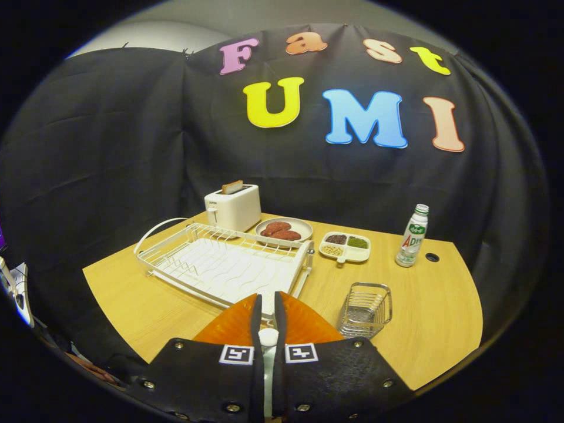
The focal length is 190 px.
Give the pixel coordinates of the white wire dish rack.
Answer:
(224, 264)

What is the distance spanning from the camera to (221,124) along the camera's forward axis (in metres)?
0.888

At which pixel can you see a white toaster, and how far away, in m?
(233, 207), 0.615 m

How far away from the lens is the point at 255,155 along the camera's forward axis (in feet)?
2.912

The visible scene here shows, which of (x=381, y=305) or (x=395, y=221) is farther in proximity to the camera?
(x=395, y=221)

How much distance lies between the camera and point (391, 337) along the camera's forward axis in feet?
0.755

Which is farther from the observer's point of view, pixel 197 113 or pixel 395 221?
pixel 197 113

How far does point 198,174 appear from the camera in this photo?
1019 millimetres

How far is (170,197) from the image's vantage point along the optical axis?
935mm

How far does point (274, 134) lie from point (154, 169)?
640 millimetres

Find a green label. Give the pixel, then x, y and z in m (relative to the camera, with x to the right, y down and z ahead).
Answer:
[415,229], at (0.353, 0.049, 0.417)

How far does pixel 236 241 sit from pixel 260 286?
0.262 meters

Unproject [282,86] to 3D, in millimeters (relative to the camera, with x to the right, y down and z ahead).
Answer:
(15, -681, 730)

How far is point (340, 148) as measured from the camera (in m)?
0.752

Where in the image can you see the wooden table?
(430,305)

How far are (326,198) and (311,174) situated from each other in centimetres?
13.9

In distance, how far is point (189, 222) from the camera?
31.86 inches

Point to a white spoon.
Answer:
(268,352)

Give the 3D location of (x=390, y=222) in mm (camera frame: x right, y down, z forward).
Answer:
(483, 50, 760)

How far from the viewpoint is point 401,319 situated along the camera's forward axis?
26.9 cm

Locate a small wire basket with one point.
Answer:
[365,308]

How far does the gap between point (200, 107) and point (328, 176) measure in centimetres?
84.0

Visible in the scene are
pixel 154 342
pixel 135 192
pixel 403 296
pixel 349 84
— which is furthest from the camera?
pixel 135 192
